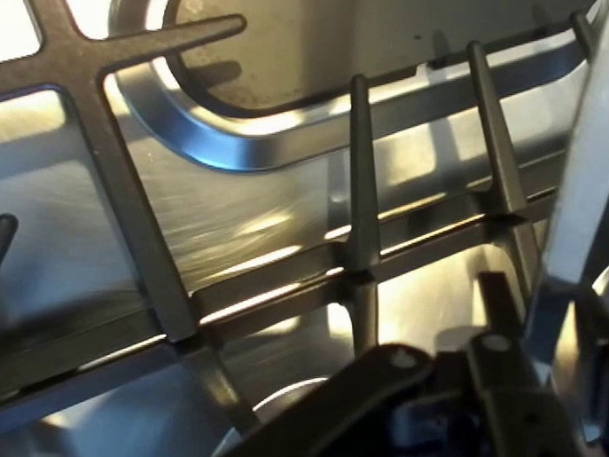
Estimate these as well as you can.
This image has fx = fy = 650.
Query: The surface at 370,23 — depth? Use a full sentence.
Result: The camera sees the surface at 370,23 at a depth of 0.300 m.
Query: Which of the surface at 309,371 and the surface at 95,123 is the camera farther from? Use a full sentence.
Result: Comparing the surface at 95,123 and the surface at 309,371, the more distant object is the surface at 309,371.
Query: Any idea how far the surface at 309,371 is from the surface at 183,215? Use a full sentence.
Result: The Euclidean distance from the surface at 309,371 to the surface at 183,215 measures 0.099 m.
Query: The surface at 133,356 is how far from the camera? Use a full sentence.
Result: From the viewpoint of this photo, the surface at 133,356 is 0.274 m away.
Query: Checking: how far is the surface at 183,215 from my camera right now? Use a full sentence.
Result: The camera sees the surface at 183,215 at a depth of 0.325 m.
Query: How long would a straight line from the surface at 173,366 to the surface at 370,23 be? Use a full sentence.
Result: distance from the surface at 173,366 to the surface at 370,23 is roughly 0.178 m
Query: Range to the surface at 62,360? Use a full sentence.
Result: From where the picture was taken, the surface at 62,360 is about 0.273 m away.
